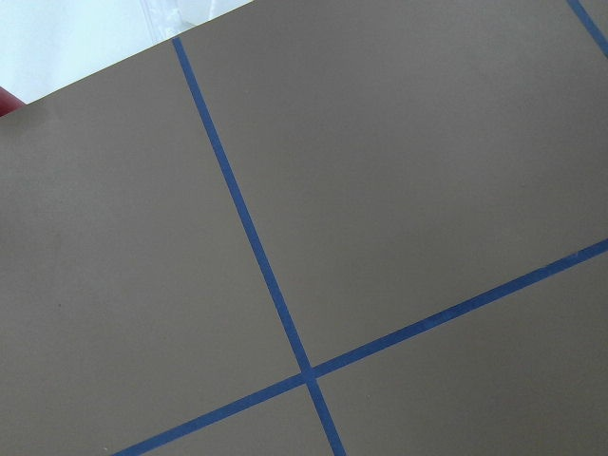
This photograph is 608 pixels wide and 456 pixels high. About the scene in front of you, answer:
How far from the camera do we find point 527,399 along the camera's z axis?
377 mm

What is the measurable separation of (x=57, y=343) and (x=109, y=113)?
0.251 m

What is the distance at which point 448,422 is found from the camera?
0.381 m

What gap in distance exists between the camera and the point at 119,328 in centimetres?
43.7

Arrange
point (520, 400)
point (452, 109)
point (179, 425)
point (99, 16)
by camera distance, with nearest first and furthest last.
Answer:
point (520, 400) < point (179, 425) < point (452, 109) < point (99, 16)

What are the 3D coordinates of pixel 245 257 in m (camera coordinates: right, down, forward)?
(-0.058, 0.027, 0.437)

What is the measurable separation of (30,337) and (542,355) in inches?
19.24

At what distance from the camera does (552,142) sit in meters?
0.425

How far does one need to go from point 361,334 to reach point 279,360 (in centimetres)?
7.9

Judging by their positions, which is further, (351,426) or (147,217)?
(147,217)

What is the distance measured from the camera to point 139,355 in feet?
1.406

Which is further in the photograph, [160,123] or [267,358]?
[160,123]

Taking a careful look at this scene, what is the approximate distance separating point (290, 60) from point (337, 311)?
0.273 m

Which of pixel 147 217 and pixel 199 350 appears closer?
pixel 199 350

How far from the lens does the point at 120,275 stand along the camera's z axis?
0.450 metres

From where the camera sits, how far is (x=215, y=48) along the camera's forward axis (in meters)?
0.496

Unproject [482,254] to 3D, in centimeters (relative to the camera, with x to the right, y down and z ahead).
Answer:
(16.5, 2.2, 41.0)

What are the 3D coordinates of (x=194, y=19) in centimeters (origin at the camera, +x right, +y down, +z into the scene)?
(-14.1, -27.0, 56.5)

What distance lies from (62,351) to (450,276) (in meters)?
0.386

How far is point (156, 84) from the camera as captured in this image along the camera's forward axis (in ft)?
1.625

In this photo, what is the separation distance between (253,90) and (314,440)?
35.4cm

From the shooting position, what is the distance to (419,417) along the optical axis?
0.385 meters

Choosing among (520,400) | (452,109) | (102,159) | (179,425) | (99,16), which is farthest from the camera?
(99,16)
